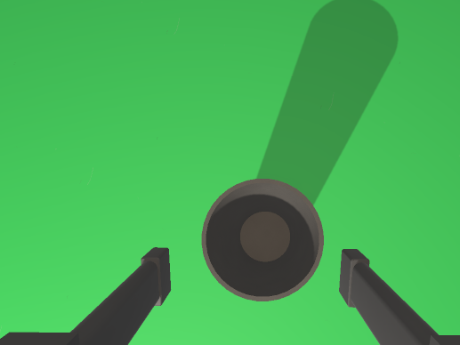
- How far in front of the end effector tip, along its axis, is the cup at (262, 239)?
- about 13.9 centimetres
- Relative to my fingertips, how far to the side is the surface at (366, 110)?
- right by 11.6 centimetres
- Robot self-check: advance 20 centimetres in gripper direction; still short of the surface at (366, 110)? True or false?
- false
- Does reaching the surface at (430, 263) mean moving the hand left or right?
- right
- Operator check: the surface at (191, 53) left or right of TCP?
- left
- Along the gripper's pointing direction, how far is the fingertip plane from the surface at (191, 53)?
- about 20.1 centimetres
